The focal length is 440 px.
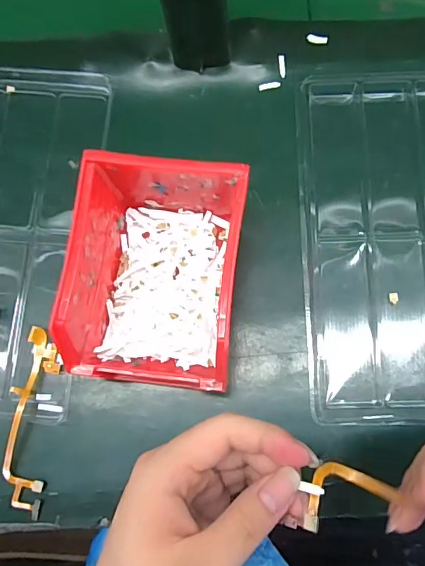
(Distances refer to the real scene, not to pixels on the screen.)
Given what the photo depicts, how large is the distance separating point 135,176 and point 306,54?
0.585ft

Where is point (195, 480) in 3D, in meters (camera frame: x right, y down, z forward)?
(-0.007, 0.091, 0.197)

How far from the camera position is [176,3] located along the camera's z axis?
1.041ft

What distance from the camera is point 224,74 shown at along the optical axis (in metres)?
0.37

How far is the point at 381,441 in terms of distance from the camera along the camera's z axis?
29.3 cm

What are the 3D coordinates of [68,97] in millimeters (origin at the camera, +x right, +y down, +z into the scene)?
(-117, -151, 383)

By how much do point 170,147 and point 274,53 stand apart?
11.7cm

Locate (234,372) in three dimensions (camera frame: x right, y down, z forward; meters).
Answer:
(0.017, 0.065, 0.315)

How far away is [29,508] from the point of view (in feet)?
0.99

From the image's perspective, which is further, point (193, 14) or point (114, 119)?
point (114, 119)

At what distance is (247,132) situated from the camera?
370 millimetres

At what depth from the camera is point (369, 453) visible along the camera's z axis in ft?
0.96

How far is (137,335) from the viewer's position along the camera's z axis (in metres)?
0.32

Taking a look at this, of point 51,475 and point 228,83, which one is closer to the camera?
point 51,475

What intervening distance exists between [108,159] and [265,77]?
0.17 m

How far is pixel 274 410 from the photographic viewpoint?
0.31m

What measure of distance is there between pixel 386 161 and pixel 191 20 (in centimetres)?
17.8

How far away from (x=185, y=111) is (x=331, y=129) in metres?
0.12

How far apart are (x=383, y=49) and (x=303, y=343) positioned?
26.2cm

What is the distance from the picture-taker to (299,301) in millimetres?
324
